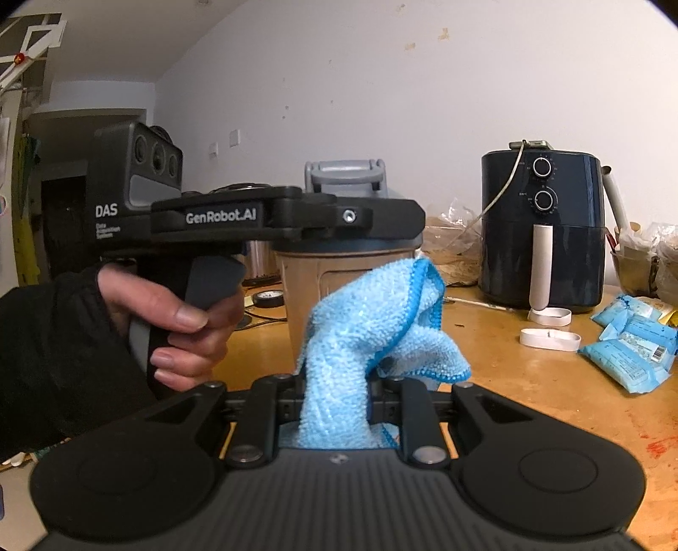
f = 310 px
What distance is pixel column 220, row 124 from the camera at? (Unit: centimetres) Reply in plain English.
Pixel column 220, row 124 lies at roughly 158.6 centimetres from the camera.
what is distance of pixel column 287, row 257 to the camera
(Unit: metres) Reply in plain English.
Relative to the camera, pixel column 287, row 257 sits at a depth of 0.167 metres.
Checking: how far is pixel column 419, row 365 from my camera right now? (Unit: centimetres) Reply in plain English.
The z-distance from the camera to pixel column 419, row 365 is 11.4 centimetres.
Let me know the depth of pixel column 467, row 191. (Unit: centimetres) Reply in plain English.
Along the camera's viewing axis, pixel column 467, row 191 is 91.5 centimetres out.
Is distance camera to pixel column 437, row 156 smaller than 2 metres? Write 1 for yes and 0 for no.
1
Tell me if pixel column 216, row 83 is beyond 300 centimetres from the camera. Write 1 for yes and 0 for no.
0
